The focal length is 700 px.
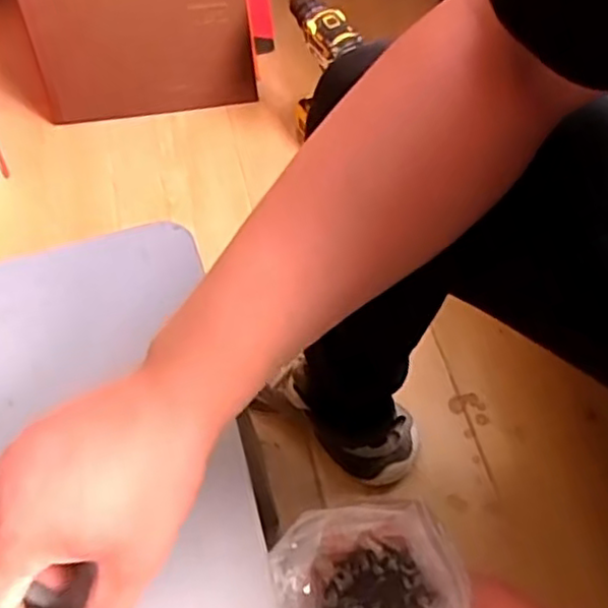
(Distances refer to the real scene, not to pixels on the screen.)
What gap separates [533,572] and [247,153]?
74.2 centimetres

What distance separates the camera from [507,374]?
908 millimetres

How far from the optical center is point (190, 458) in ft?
1.126

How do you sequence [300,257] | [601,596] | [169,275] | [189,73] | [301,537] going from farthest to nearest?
[189,73], [601,596], [169,275], [301,537], [300,257]

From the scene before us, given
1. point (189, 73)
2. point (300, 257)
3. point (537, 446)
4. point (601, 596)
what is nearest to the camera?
point (300, 257)

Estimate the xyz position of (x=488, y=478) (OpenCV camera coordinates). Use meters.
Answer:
(0.223, 0.204, 0.854)

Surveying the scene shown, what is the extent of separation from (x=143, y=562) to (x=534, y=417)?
2.122ft

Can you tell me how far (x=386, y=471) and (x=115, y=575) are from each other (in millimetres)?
537

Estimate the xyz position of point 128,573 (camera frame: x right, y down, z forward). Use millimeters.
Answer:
(-79, 122, 348)

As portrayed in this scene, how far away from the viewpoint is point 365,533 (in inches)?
17.48

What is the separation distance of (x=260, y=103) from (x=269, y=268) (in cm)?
93.1

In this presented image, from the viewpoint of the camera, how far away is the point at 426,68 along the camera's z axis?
32.7cm

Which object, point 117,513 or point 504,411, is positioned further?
point 504,411

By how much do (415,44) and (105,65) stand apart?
903 mm

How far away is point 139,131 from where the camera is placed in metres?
1.179

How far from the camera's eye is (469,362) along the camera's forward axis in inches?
36.45

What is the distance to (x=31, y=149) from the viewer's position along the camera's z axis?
1.150m

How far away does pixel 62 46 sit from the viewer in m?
1.092

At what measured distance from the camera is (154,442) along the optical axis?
0.338m

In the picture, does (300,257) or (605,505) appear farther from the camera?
(605,505)

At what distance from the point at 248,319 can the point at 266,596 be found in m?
0.163

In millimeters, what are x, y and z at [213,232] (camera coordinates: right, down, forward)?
(-140, -115, 1096)

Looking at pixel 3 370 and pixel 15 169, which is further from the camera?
pixel 15 169
